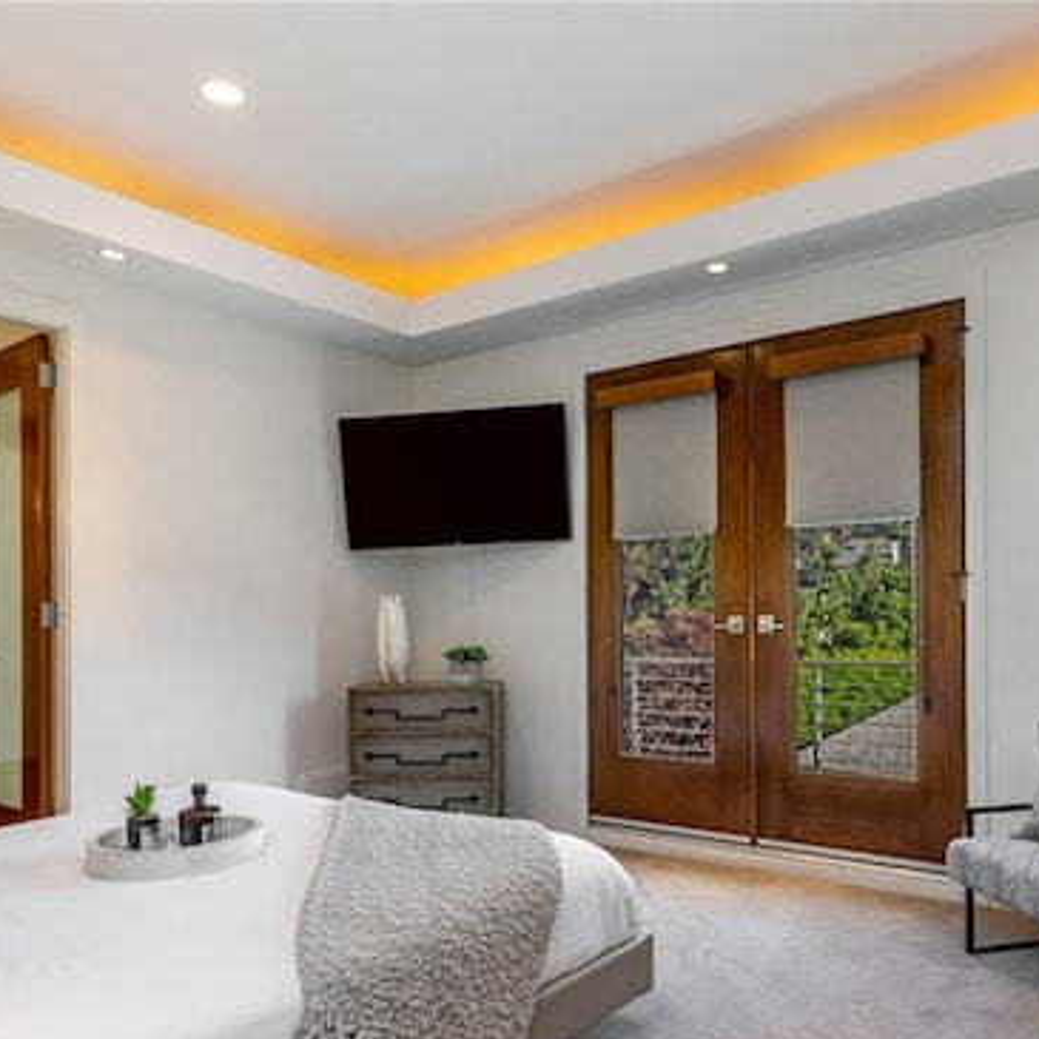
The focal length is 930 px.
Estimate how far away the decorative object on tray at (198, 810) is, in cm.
246.9
